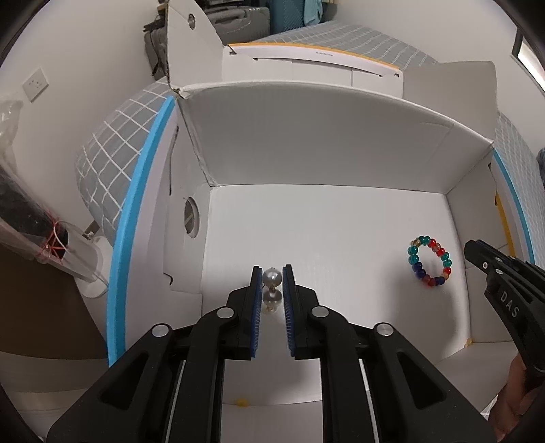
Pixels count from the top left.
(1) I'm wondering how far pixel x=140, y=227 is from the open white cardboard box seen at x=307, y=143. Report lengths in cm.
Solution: 14.3 centimeters.
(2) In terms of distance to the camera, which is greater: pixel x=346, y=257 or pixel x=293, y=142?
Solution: Pixel x=346, y=257.
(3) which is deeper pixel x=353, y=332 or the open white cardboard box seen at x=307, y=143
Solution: The open white cardboard box seen at x=307, y=143.
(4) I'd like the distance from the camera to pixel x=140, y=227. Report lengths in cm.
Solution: 8.4 centimeters.
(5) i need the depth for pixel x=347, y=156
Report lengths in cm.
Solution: 18.1 centimeters.
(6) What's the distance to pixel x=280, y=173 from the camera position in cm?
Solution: 20.6 centimeters.
